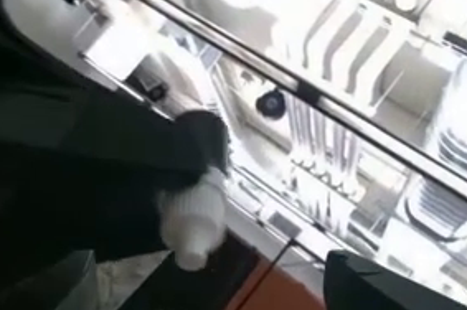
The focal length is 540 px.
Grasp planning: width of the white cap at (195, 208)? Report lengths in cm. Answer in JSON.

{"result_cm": 1.4}

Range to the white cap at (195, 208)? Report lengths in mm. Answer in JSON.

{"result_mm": 124}

